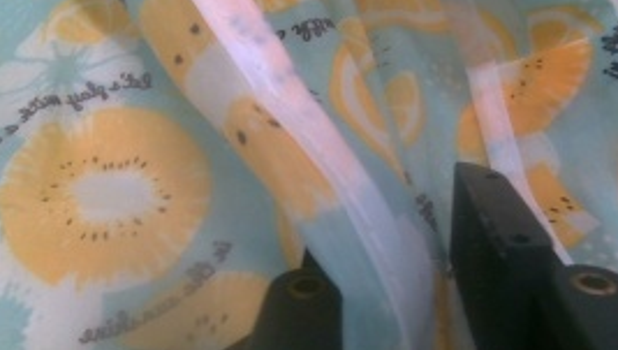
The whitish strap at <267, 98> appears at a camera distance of 3 in.
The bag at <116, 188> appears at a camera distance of 4 in.
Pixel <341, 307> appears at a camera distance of 3 in.
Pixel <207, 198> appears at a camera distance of 4 in.
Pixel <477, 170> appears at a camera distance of 3 in.
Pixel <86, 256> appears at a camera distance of 4 in.
